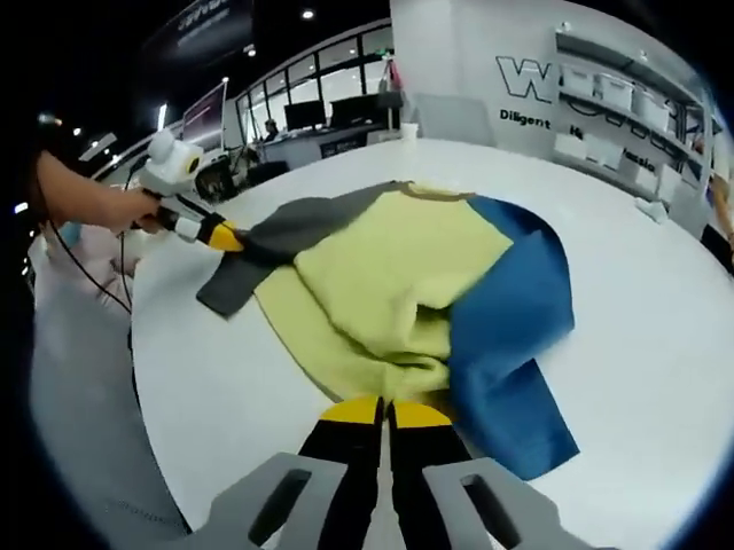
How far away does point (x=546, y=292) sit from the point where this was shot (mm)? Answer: 158 millimeters.
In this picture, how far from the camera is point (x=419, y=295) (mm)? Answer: 164 millimeters.
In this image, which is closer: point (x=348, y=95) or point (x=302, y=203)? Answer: Point (x=302, y=203).
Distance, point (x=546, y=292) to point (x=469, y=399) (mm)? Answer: 108 millimeters.
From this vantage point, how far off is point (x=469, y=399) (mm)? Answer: 115 millimeters.
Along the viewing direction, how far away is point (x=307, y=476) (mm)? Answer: 50 millimeters.
